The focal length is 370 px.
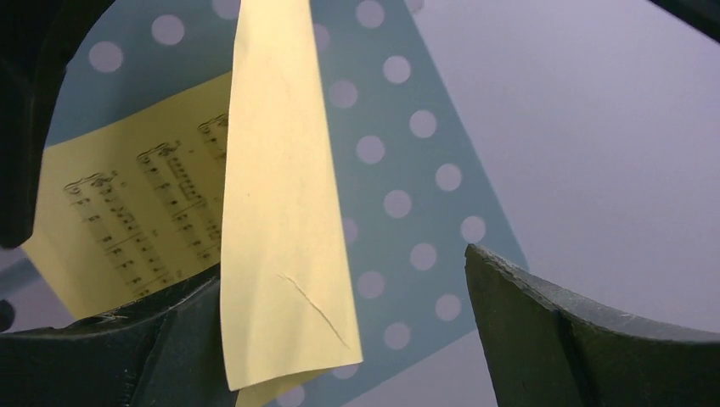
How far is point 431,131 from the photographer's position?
0.27 m

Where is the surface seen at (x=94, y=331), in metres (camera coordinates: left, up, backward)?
(0.046, -0.021, -0.062)

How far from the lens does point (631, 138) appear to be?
0.30 m

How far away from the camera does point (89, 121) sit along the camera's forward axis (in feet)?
0.77

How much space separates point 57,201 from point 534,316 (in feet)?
0.82

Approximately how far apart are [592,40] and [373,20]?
7.04 inches

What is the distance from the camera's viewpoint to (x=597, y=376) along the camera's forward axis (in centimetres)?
6.4

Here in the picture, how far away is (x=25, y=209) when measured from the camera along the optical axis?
145mm

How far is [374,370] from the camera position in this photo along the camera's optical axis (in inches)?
10.45

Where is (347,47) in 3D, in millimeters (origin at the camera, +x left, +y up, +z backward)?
(13, 112, -256)

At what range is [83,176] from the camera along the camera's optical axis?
215 millimetres

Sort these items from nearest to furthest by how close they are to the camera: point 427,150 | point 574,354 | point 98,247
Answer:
point 574,354 < point 98,247 < point 427,150

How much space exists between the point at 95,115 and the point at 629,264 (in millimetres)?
409

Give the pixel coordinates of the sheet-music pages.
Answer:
(272, 212)

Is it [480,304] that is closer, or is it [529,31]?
[480,304]

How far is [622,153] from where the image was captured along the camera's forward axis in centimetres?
29.7

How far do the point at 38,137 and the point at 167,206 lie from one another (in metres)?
0.09

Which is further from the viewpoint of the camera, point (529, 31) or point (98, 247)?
point (529, 31)
